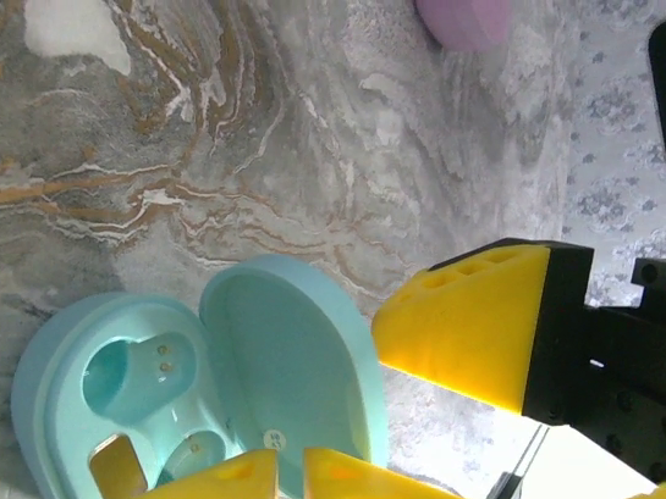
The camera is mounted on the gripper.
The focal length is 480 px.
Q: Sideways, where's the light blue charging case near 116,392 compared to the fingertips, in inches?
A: Left 1.2 in
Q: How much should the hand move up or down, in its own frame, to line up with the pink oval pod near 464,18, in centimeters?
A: Up 8.9 cm
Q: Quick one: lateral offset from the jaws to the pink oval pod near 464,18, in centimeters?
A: Right 7.2 cm
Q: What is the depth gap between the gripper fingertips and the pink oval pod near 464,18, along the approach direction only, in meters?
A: 0.155 m
